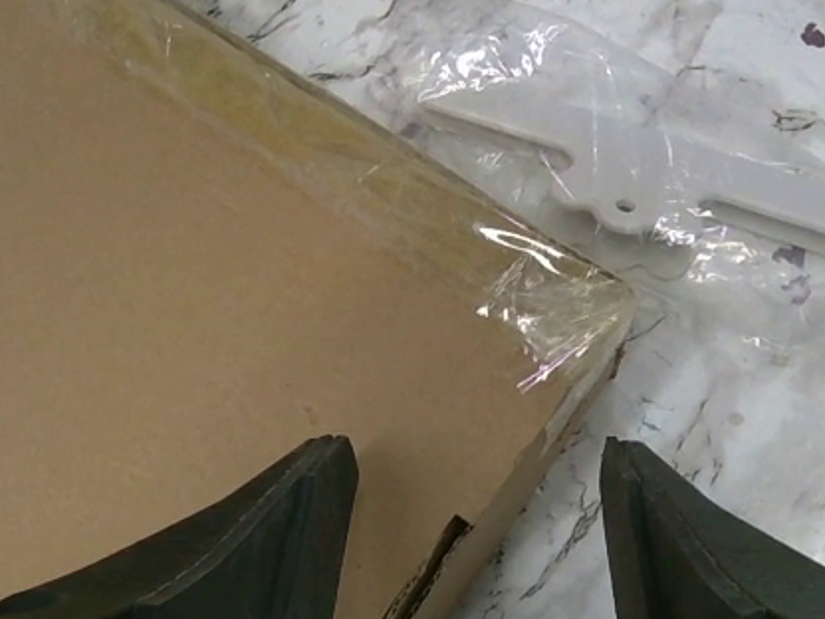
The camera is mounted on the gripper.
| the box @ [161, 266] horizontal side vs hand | left |
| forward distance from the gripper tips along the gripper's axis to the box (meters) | 0.05 |
